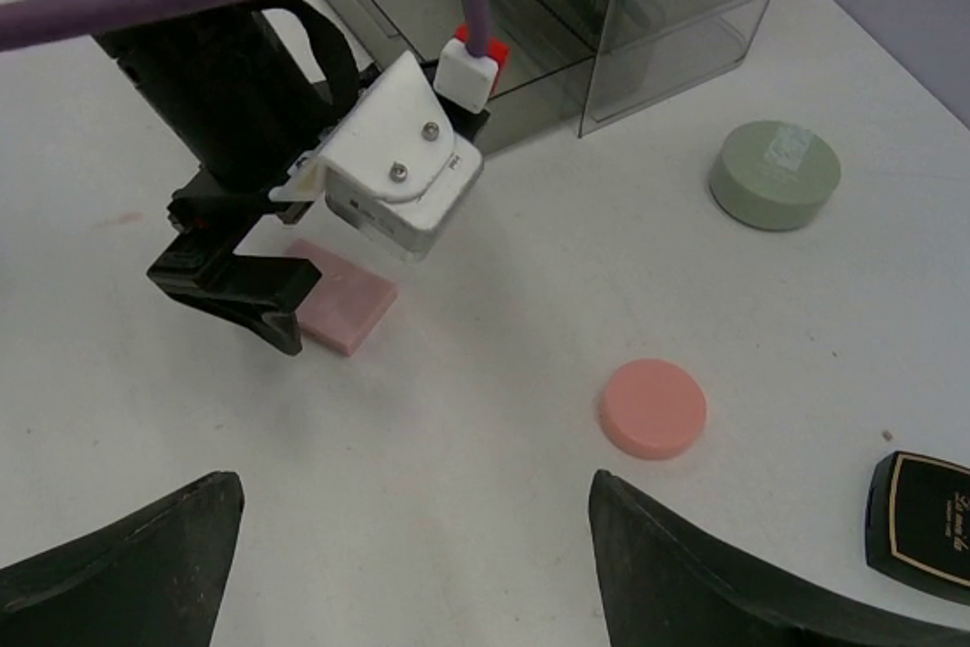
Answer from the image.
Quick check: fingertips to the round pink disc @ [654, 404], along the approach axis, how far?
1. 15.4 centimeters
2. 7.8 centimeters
1. 15.4 centimeters
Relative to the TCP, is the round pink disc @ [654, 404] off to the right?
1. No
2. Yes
2. Yes
